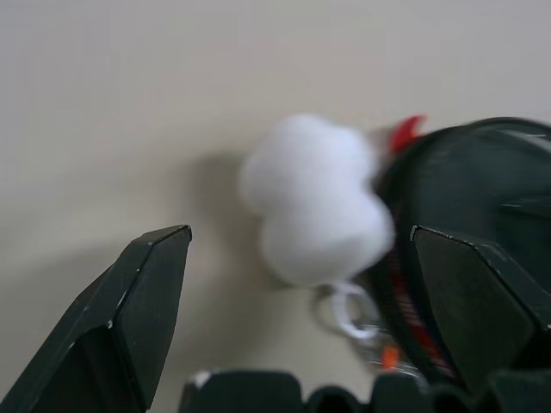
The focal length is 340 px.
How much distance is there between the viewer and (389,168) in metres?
0.17

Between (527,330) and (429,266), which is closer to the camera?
(527,330)

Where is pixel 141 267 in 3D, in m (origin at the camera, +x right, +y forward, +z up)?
(-0.028, 0.070, -0.012)

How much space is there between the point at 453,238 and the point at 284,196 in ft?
0.20

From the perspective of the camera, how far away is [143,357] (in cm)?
6.8

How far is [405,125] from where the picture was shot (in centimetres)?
19.0

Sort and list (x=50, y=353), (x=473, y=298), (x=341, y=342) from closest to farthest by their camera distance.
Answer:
(x=50, y=353), (x=473, y=298), (x=341, y=342)

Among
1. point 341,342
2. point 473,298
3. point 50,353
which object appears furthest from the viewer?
point 341,342

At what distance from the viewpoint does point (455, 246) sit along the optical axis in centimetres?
8.4

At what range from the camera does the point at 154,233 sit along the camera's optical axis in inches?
3.52

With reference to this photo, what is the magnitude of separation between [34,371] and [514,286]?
0.09 metres

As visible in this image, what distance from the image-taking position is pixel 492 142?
170 mm

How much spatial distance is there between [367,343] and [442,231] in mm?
69

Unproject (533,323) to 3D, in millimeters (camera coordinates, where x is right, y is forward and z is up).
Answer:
(47, 61, -21)

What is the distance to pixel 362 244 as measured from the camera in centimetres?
12.7

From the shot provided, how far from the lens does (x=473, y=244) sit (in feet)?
0.26

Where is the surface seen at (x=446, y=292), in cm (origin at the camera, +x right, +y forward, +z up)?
(4.3, 8.6, -2.2)

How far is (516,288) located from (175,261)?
0.255 ft

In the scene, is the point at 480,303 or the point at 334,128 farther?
the point at 334,128

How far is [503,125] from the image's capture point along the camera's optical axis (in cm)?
17.6

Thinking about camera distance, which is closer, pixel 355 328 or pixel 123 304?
pixel 123 304

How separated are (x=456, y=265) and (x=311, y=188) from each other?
58 mm

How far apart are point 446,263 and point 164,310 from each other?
71 mm
